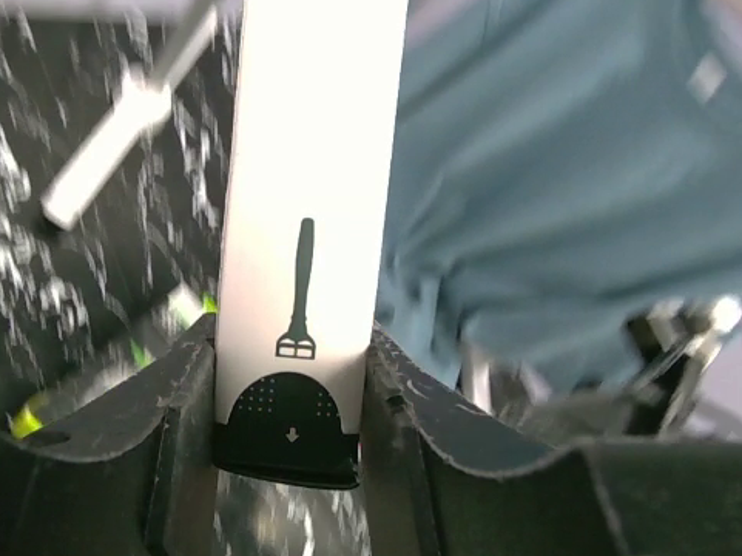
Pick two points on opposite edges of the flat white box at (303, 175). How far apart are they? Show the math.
Actual size ≈ 3.2 cm
Edges: (229, 167), (387, 184)
Size in pixels = √((387 − 229)² + (184 − 167)²) = 159 px
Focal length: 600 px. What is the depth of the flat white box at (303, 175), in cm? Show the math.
Depth = focal length × actual size ÷ size in pixels = 600 × 3.2 ÷ 159 = 12.1 cm
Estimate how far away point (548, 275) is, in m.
0.642
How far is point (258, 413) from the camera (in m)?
0.120
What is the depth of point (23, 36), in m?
0.623
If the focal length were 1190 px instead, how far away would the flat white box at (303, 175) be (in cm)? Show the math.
Depth = focal length × actual size ÷ size in pixels = 1190 × 3.2 ÷ 159 = 23.9 cm
